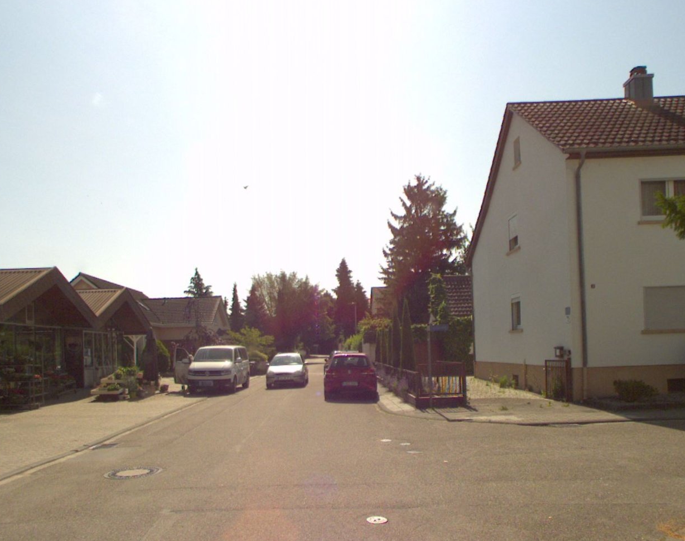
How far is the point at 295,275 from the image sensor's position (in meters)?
66.4

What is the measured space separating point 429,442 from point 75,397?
16.3 metres

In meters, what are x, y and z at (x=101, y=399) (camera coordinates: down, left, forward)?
(4.66, 8.93, 19.00)

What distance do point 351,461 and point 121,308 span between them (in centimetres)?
2160

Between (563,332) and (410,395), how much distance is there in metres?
4.42

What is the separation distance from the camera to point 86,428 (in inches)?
473

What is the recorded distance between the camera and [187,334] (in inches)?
1506

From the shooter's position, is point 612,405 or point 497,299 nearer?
point 612,405

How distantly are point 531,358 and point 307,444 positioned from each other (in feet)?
35.4

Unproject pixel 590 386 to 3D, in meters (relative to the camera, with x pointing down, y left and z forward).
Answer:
(3.02, -6.42, 14.18)

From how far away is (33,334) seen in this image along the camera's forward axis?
2078 centimetres

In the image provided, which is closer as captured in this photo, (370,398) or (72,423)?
(72,423)

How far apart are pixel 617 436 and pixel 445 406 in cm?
539

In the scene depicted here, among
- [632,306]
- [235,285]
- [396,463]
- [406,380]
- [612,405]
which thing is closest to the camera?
[396,463]

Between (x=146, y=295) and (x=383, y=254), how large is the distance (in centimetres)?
2514

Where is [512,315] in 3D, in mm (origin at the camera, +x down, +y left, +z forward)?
(1603, -5819, 19065)

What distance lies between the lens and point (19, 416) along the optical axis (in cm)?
1418

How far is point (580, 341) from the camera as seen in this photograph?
14319 millimetres

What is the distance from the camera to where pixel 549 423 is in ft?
36.4

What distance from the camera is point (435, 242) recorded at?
55557 mm

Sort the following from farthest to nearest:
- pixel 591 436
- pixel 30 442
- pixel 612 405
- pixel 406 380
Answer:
pixel 406 380 > pixel 612 405 > pixel 30 442 > pixel 591 436

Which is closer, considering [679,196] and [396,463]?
[679,196]

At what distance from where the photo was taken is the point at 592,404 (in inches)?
528
